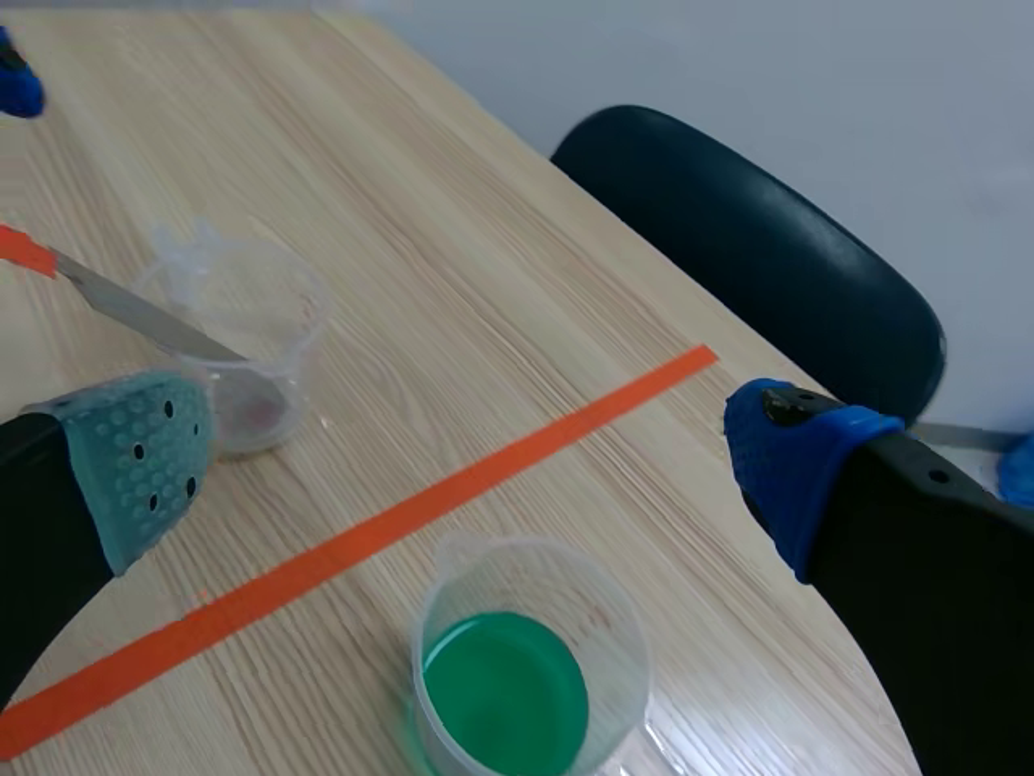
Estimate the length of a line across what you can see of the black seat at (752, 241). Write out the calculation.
Actual size ≈ 41.0 cm
Opposite edges: (596, 115), (934, 388)
Size in pixels = √((934 − 596)² + (388 − 115)²) = 434 px
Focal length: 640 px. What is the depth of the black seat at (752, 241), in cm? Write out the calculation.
Depth = focal length × actual size ÷ size in pixels = 640 × 41.0 ÷ 434 = 60.5 cm
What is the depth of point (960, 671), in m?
0.07
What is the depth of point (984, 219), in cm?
115.3
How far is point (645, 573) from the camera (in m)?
0.37
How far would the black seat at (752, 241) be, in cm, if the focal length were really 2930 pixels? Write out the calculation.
Depth = focal length × actual size ÷ size in pixels = 2930 × 41.0 ÷ 434 = 276.8 cm
